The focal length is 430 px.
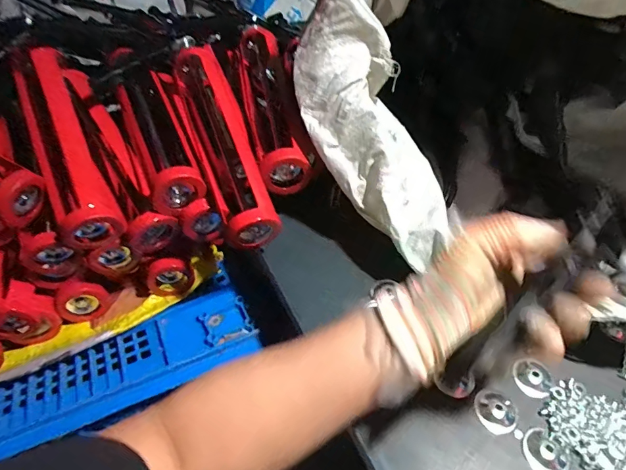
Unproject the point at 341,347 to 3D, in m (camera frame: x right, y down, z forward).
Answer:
(0.019, 0.075, 0.286)

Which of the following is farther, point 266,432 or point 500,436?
point 500,436

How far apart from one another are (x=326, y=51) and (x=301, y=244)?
19.4 cm

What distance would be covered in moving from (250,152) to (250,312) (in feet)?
0.592

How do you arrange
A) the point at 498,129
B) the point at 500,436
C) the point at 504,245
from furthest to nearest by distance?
the point at 498,129 > the point at 500,436 > the point at 504,245

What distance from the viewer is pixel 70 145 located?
0.412 metres

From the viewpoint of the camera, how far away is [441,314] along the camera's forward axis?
0.894 feet

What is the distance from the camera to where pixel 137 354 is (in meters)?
0.476

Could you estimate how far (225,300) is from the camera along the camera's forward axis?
0.509m

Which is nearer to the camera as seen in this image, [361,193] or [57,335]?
[361,193]

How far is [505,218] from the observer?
10.62 inches

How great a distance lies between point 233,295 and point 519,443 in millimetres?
325

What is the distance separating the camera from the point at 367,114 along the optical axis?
0.393m

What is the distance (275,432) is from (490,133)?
393 millimetres

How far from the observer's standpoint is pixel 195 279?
52.5cm

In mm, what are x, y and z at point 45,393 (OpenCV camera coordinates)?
(-282, 167, 451)

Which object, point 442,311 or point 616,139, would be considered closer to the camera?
point 442,311

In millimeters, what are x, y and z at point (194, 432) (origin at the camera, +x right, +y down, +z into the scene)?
(-77, 130, 281)

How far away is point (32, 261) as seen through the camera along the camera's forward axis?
431 mm

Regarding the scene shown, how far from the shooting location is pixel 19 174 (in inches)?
16.05

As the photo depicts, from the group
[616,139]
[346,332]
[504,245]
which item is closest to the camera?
[504,245]

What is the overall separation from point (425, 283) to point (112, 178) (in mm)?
401

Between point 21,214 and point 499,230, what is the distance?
45.4cm
